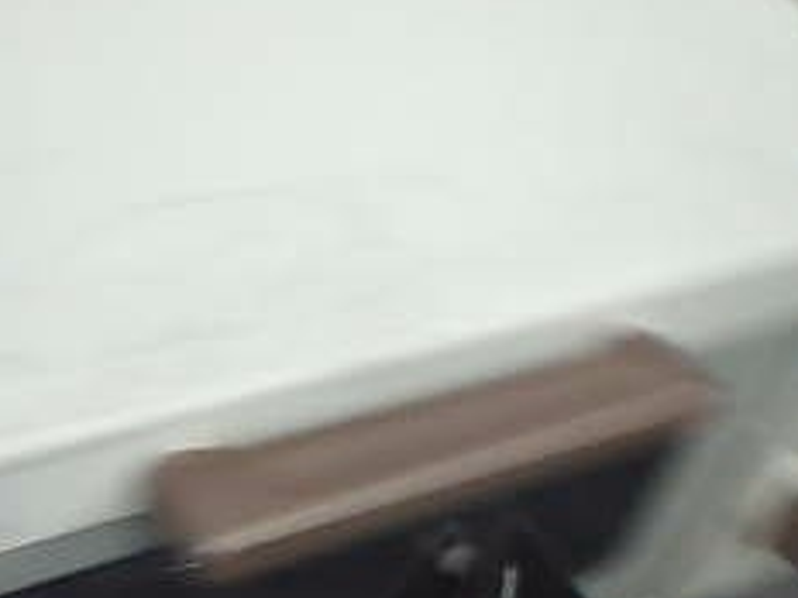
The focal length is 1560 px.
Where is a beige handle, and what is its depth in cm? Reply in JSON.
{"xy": [249, 510], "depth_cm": 30.2}
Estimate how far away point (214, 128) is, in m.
0.37
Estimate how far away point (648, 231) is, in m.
0.39
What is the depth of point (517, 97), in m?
0.42
